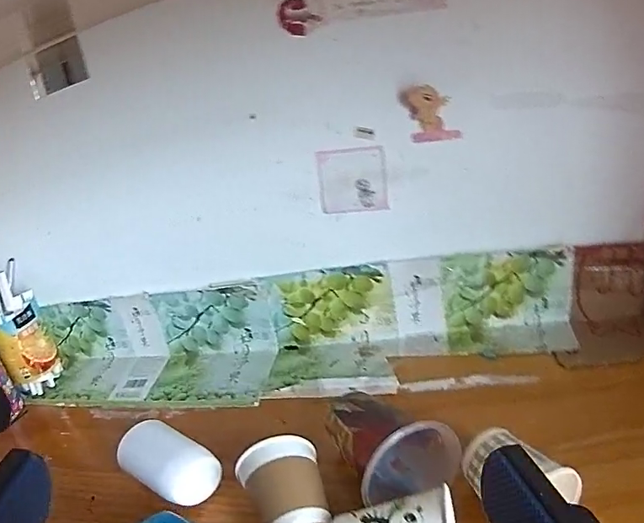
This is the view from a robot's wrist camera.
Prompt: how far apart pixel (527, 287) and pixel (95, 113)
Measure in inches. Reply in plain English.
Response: The estimated distance from pixel (95, 113) to pixel (527, 287) is 20.8 in.

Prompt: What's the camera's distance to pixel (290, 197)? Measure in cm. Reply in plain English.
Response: Along the camera's viewing axis, pixel (290, 197) is 55.7 cm out.

